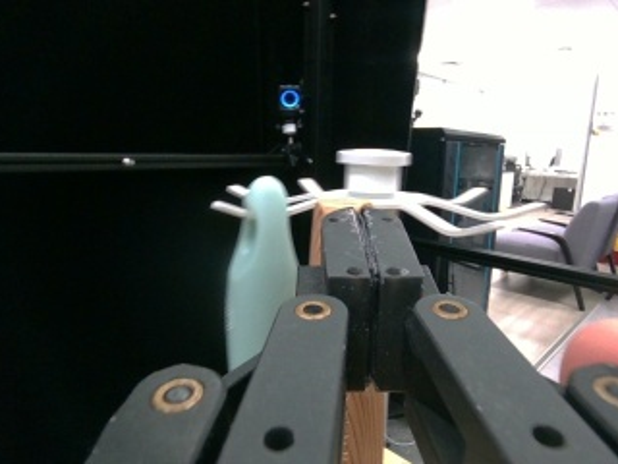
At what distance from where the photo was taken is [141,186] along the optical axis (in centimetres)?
111.0

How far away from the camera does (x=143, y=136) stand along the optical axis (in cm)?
109.4

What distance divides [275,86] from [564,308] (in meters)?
2.54

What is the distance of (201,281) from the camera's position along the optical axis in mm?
1278

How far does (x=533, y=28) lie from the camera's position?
4.14 meters

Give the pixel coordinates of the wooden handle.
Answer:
(315,223)

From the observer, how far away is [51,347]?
103.8cm

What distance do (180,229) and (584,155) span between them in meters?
4.27

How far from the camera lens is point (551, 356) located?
2.13 metres

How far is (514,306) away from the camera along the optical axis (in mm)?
2799

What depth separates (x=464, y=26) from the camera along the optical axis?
14.010 ft

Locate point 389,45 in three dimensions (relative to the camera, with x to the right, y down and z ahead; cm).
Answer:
(24.7, -57.1, 127.1)

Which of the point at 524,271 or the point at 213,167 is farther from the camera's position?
the point at 213,167

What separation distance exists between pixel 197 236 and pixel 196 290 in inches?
6.45

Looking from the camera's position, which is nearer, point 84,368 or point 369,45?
point 84,368

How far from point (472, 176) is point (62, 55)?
1.39 metres

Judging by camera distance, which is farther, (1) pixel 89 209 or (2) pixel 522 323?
(2) pixel 522 323

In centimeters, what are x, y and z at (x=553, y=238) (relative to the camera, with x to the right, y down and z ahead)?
(168.3, 4.7, 278.3)
